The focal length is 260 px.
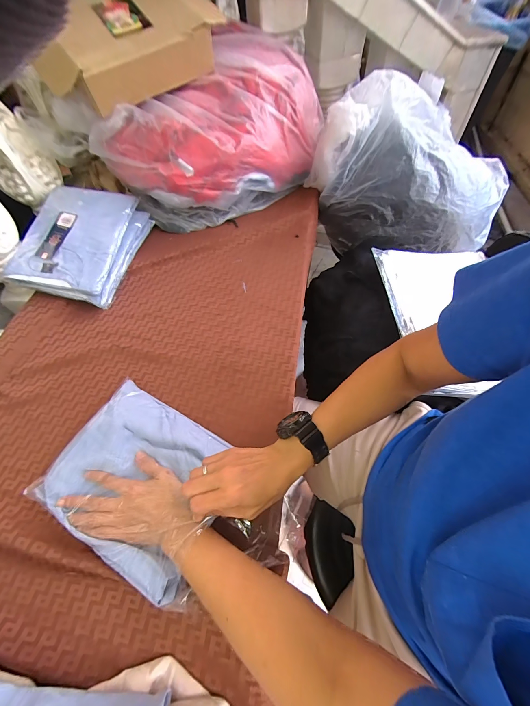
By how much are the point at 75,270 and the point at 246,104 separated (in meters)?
0.503

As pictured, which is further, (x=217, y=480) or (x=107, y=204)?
(x=107, y=204)

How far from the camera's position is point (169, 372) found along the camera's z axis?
0.509 meters

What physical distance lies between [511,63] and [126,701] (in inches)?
120.03

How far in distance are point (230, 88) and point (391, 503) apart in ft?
2.755

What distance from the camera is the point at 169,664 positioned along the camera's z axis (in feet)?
1.003

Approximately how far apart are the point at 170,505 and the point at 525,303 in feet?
1.390

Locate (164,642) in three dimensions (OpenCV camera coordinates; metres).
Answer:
(-0.122, 0.352, 0.319)

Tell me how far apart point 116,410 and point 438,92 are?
48.88 inches

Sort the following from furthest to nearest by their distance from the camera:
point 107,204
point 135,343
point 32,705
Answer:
point 107,204, point 135,343, point 32,705

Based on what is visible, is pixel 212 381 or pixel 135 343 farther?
pixel 135 343

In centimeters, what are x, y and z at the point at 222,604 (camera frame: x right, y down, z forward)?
(-4.1, 24.7, 25.8)

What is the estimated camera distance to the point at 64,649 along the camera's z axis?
1.042 feet

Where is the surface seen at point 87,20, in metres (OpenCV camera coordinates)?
(-0.337, -0.633, 0.500)

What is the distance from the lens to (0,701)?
25.1 cm

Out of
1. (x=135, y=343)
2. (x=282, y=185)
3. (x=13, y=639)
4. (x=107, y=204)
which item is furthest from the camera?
(x=282, y=185)

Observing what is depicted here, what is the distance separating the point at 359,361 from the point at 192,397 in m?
0.324

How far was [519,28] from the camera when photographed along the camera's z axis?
1380 millimetres

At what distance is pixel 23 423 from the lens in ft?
1.526

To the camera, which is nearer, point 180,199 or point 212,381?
point 212,381

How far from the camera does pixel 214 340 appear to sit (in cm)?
54.2

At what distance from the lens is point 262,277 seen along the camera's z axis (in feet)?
2.031

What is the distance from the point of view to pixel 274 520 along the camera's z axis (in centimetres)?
38.0
